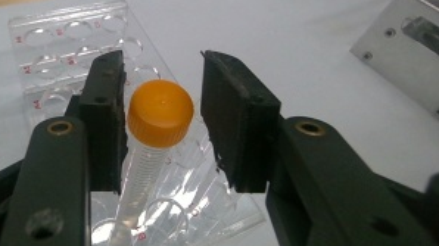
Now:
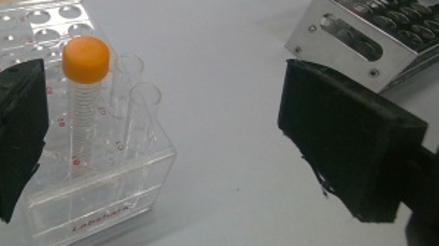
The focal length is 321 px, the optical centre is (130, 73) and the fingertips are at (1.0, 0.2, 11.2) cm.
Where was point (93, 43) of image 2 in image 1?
[171, 94]
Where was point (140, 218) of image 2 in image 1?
out of view
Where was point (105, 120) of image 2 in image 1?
[170, 170]
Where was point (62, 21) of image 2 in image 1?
[105, 34]
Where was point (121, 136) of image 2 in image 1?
[194, 195]
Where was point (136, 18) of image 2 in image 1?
[178, 18]
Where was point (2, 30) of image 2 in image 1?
[36, 46]
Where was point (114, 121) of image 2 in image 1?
[182, 172]
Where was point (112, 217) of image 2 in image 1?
out of view
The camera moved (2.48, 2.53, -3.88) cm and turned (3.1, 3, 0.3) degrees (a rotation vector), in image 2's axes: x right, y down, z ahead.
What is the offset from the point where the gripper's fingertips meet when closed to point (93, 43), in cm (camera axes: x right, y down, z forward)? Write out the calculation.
Match in image 1: (171, 94)
Lens distortion: small
Corrected for the turn = (171, 94) rotated by (-3.1, -3, -0.3) degrees = (154, 111)
Parallax in y = 111 − 43 = 68 px
Pixels from centre = 111 − 73 = 38 px
Depth = (focal length × move down − pixels from centre × move ahead) ÷ parallax = (321 × 2.53 − 38 × (-3.88)) ÷ 68 = (812.13 − (-147.44)) ÷ 68 = 959.57 ÷ 68 = 14.1 cm
Right of the camera = (x − centre x) × depth ÷ focal length = (93 − 130) × 14.1 ÷ 321 = -1.6 cm
Down from the camera = (y − centre y) × depth ÷ focal length = (43 − 73) × 14.1 ÷ 321 = -1.3 cm
From the fingertips = (right, down, depth) − fingertips = (-1.6, -1.3, 14.1) − (1.0, 0.2, 11.2) = (-2.6, -1.5, 2.9) cm
Between the fingers? no
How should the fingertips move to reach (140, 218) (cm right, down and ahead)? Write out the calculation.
Match in image 1: out of view, so can't triangulate
Depth ≈ 21.3 cm
Right of the camera = (x − centre x) × depth ÷ focal length = (140 − 130) × 21.3 ÷ 321 = 0.7 cm
Down from the camera = (y − centre y) × depth ÷ focal length = (218 − 73) × 21.3 ÷ 321 = 9.6 cm
From the fingertips = (right, down, depth) − fingertips = (0.7, 9.6, 21.3) − (1.0, 0.2, 11.2) = (-0.3, 9.4, 10.1) cm
Between the fingers? no
